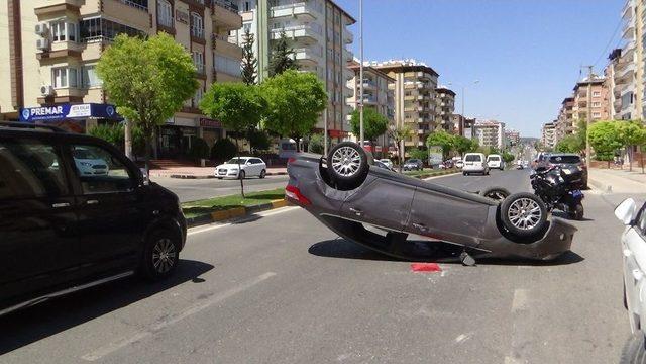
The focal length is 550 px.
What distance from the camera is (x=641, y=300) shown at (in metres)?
2.86

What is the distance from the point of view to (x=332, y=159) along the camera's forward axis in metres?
7.92

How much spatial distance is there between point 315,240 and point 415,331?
507cm

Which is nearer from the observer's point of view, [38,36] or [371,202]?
[371,202]

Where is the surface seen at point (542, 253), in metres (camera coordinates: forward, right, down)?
(7.36, 2.93, 0.95)

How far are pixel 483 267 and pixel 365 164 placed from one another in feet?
6.95

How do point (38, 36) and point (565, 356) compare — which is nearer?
point (565, 356)

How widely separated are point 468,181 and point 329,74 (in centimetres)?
4817

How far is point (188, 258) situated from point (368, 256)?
8.81 ft

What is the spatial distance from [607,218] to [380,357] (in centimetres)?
1048

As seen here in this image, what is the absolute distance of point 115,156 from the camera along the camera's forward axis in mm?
6328

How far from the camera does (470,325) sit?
4.98 metres

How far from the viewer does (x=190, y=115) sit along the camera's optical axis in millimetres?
48094

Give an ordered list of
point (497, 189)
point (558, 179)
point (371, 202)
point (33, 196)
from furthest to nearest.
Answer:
point (558, 179)
point (497, 189)
point (371, 202)
point (33, 196)

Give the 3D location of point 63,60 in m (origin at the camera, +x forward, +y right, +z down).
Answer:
(41.00, -19.36, -9.06)

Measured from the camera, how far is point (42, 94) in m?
41.7

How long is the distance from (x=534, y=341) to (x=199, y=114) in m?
46.9

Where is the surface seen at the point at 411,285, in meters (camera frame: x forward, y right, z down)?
(6.43, 1.03, 1.21)

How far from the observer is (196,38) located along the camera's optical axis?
5016cm

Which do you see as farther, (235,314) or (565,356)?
(235,314)

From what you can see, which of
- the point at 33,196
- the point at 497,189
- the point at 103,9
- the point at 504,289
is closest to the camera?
the point at 33,196

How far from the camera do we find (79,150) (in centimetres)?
571

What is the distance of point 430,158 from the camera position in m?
76.1
